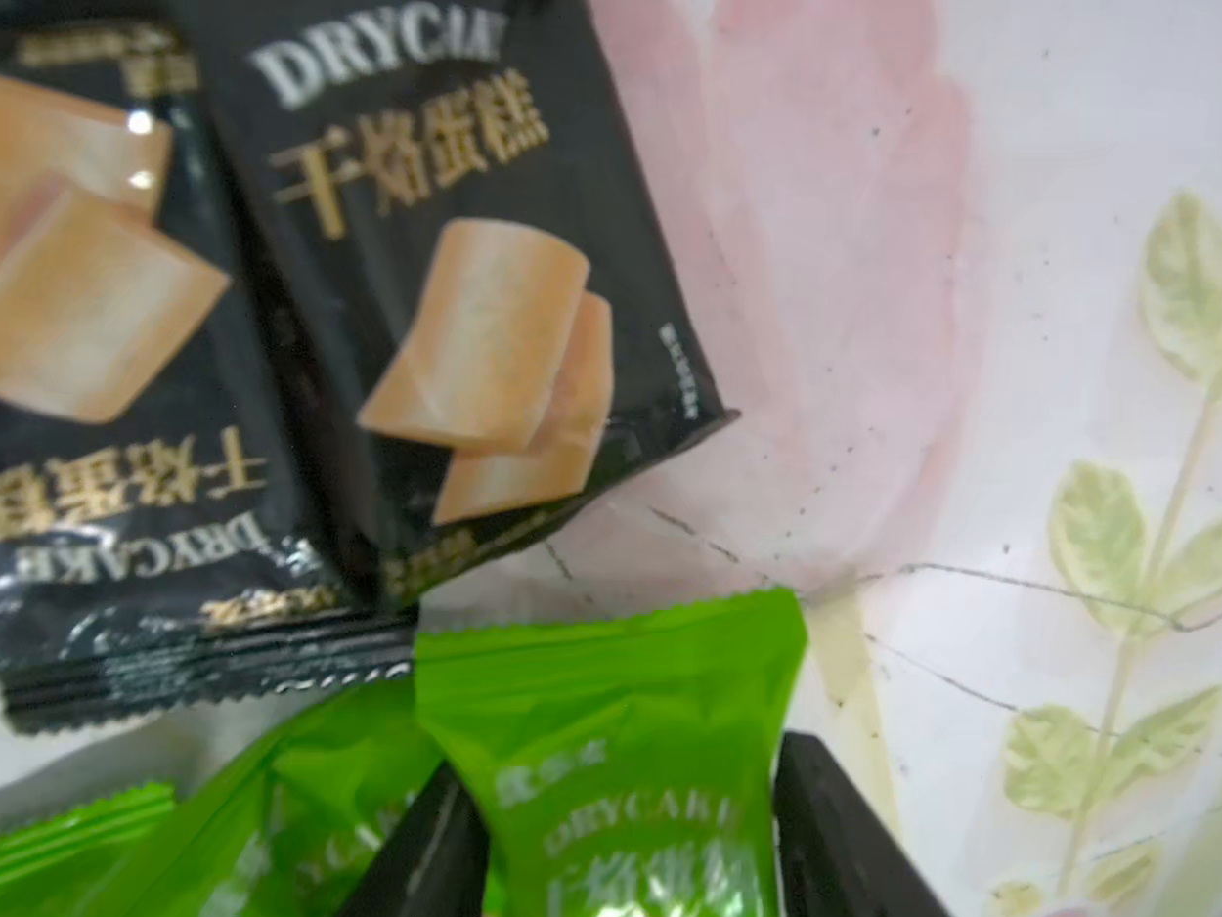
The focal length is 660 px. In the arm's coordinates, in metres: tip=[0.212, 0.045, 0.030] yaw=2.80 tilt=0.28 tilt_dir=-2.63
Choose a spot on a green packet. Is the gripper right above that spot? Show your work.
Green packet: at (666, 896)
Going straight down, the gripper lands at: (630, 780)
Gap right in the image ≈ 0.002 m
Gap up in the image ≈ -0.003 m
Image right, in the arm's axes = (cos(yaw), sin(yaw)) = (cos(2.80), sin(2.80)) = (-0.942, 0.335)
Image up, in the arm's axes = (-sin(yaw), cos(yaw)) = (-0.335, -0.942)
Move = gap right * image right + gap up * image up = 0.002 * (-0.942, 0.335) + (-0.003) * (-0.335, -0.942) = (-0.001, 0.003) m
Goal = tip + move = (0.212, 0.045) + (-0.001, 0.003) = (0.211, 0.048) m
Length of the move = sqrt((-0.001)^2 + 0.003^2) = 0.003 m
Lined up (within 0.02 m)? 0.003 < 0.02, so yes
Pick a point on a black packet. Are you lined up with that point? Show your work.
Black packet: at (111, 477)
Going straight down, the gripper lands at: (630, 780)
Gap right in the image ≈ -0.059 m
Gap up in the image ≈ 0.047 m
Image right, in the arm's axes = (cos(yaw), sin(yaw)) = (cos(2.80), sin(2.80)) = (-0.942, 0.335)
Image up, in the arm's axes = (-sin(yaw), cos(yaw)) = (-0.335, -0.942)
Move = gap right * image right + gap up * image up = -0.059 * (-0.942, 0.335) + 0.047 * (-0.335, -0.942) = (0.040, -0.064) m
Goal = tip + move = (0.212, 0.045) + (0.040, -0.064) = (0.252, -0.019) m
Length of the move = sqrt(0.040^2 + (-0.064)^2) = 0.075 m
Lined up (within 0.02 m)? 0.075 >= 0.02, so no
